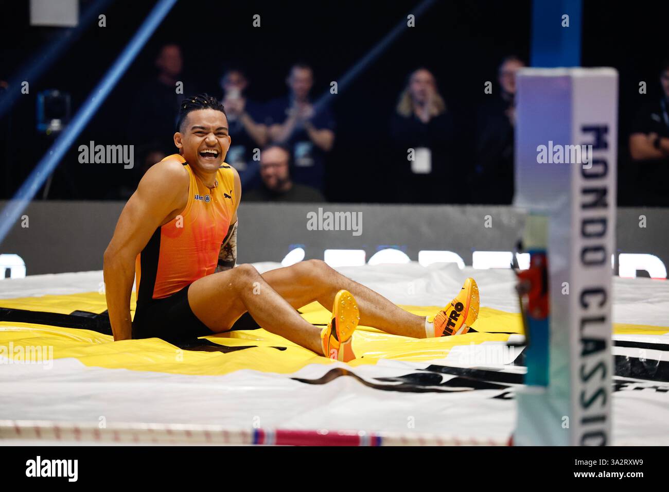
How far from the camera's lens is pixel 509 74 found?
923 cm

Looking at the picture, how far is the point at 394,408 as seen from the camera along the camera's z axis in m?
3.57

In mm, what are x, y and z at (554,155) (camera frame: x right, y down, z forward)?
(348, -144, 2449)

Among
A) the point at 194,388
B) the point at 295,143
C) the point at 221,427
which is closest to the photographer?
the point at 221,427

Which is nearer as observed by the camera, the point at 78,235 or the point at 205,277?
the point at 205,277

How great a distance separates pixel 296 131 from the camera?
1150 cm

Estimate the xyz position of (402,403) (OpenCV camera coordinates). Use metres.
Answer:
(0.16, 0.37, 3.67)

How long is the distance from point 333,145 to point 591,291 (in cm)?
982

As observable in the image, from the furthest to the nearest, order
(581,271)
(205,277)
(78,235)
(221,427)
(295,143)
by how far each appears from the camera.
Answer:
(295,143) → (78,235) → (205,277) → (221,427) → (581,271)

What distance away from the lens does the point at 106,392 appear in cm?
377

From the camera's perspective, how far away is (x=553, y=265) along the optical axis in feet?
8.22

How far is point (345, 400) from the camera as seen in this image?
364cm

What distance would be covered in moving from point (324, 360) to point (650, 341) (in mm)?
1372

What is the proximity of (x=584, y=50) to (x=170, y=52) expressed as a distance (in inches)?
146

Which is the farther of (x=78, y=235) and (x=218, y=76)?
(x=218, y=76)

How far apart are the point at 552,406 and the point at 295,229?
724cm

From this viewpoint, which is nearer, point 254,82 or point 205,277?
point 205,277

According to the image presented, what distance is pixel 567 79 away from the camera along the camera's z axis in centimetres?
239

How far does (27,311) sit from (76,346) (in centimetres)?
138

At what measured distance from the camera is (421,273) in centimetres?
820

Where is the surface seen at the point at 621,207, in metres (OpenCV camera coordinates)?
(1.79, -0.24, 9.66)

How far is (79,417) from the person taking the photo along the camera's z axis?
3.38m

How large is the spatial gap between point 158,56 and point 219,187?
22.1ft
